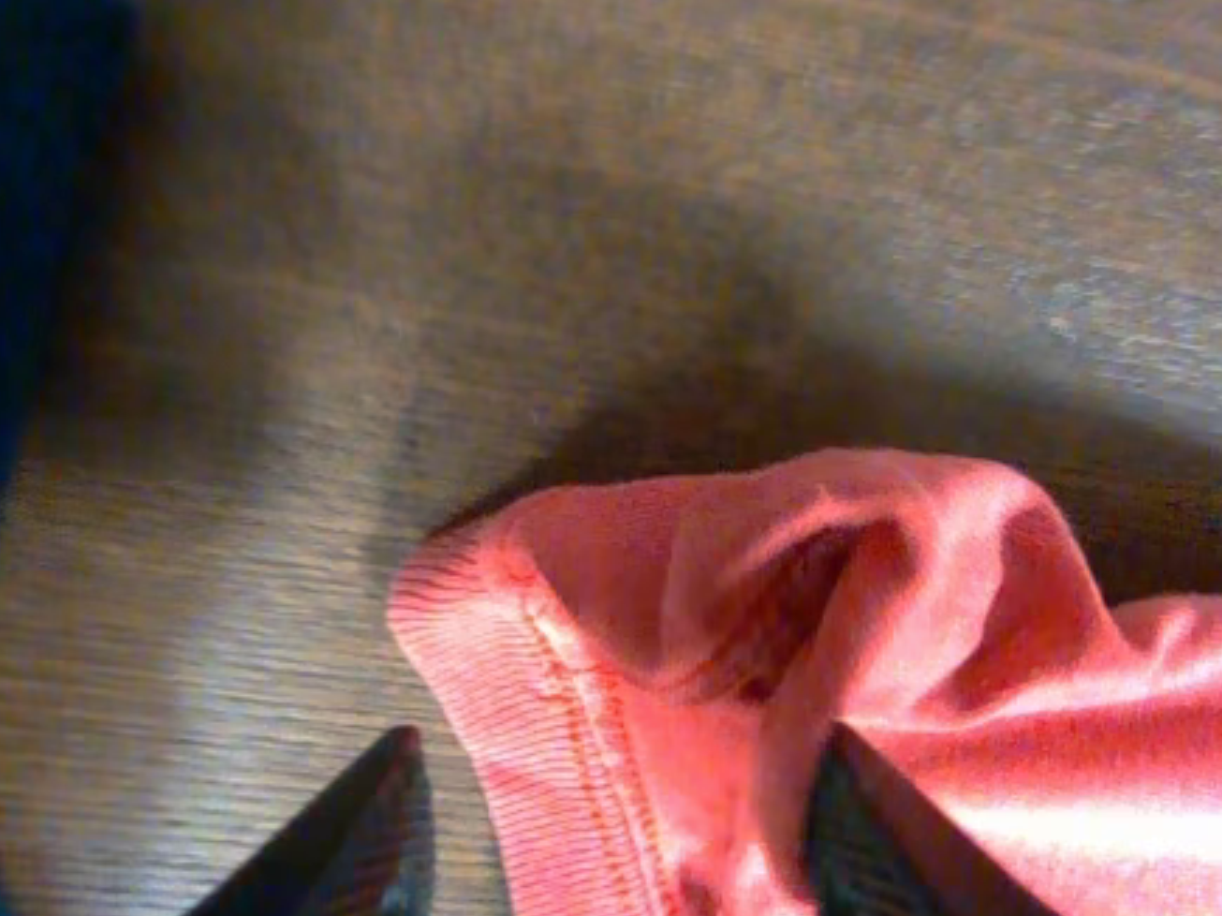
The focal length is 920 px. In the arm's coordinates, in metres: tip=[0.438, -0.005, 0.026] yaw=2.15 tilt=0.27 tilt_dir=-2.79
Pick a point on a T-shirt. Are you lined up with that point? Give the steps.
T-shirt: at (905, 675)
Where the gripper would land: (608, 689)
Offset right in the picture ≈ 0.034 m
Offset up in the picture ≈ 0.005 m
Picture right, in the arm's axes = (cos(yaw), sin(yaw)) = (cos(2.15), sin(2.15)) = (-0.547, 0.837)
Picture up, in the arm's axes = (-sin(yaw), cos(yaw)) = (-0.837, -0.547)
Move = offset right * picture right + offset up * picture up = 0.034 * (-0.547, 0.837) + 0.005 * (-0.837, -0.547) = (-0.023, 0.026) m
New position = tip + move = (0.438, -0.005) + (-0.023, 0.026) = (0.415, 0.021) m
Distance to move = sqrt((-0.023)^2 + 0.026^2) = 0.035 m
Lined up (within 0.02 m)? 0.035 >= 0.02, so no
